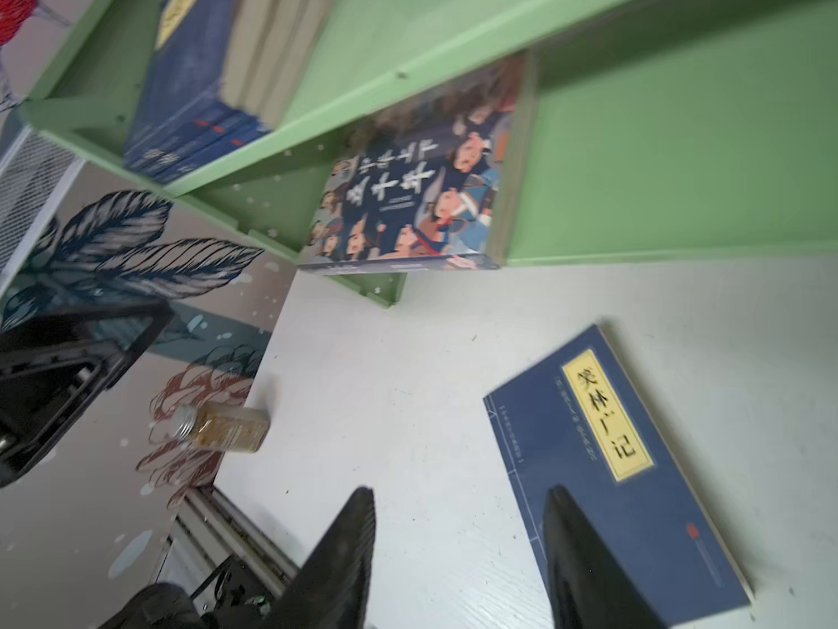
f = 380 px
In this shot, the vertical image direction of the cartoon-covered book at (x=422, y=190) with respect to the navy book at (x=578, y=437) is up.
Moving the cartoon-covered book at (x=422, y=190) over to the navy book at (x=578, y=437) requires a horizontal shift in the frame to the right.
